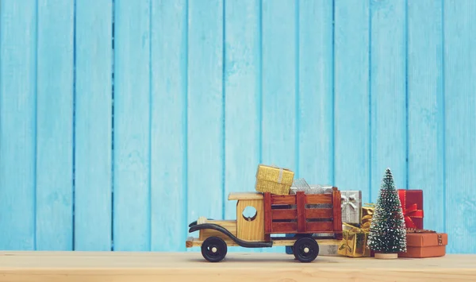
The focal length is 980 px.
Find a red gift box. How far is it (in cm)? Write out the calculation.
Pixel: (412, 207)
Endpoints: (408, 190), (416, 228)
Span in the image = √((416 − 408)² + (228 − 190)²) = 39 px
Real span ≈ 4.8 cm
Distance from the camera = focal length × real span ÷ span in the image = 980 × 4.8 ÷ 39 = 120.6 cm
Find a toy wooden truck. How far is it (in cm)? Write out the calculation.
Pixel: (271, 224)
Endpoints: (187, 238), (339, 213)
Span in the image = √((339 − 187)² + (238 − 213)²) = 154 px
Real span ≈ 17.6 cm
Distance from the camera = focal length × real span ÷ span in the image = 980 × 17.6 ÷ 154 = 112.0 cm
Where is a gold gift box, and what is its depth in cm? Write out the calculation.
Pixel: (274, 179)
Endpoints: (256, 177), (292, 183)
Span in the image = √((292 − 256)² + (183 − 177)²) = 36 px
Real span ≈ 4.1 cm
Distance from the camera = focal length × real span ÷ span in the image = 980 × 4.1 ÷ 36 = 111.6 cm
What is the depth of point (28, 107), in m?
1.321
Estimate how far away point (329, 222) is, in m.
1.116
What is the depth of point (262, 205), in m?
1.122
